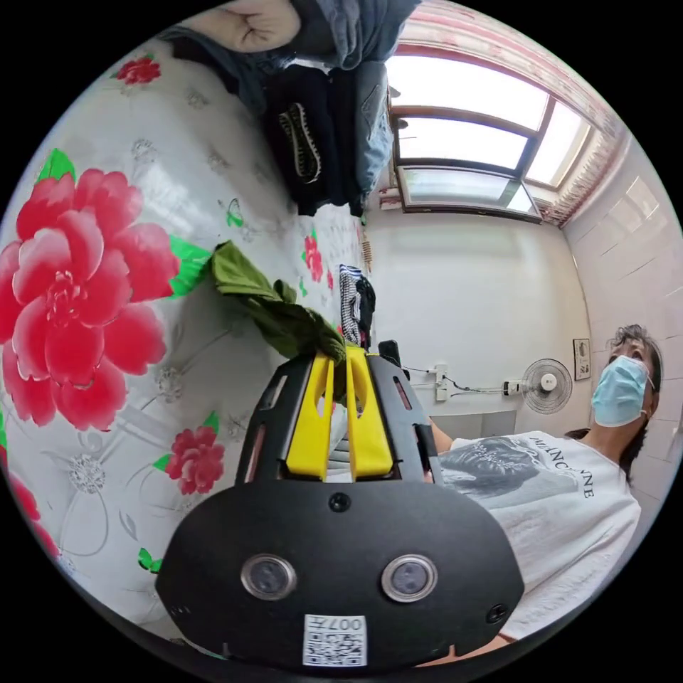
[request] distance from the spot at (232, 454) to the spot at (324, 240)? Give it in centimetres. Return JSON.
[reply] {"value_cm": 67.4}
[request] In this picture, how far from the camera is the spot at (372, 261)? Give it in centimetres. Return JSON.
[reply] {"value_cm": 182.0}
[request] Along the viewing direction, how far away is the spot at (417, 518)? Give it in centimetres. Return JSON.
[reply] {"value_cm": 4.1}
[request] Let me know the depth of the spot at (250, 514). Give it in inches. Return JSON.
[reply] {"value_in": 1.6}
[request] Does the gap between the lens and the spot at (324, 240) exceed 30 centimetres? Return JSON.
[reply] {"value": true}
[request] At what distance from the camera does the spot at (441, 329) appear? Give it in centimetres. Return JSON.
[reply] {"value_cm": 177.1}
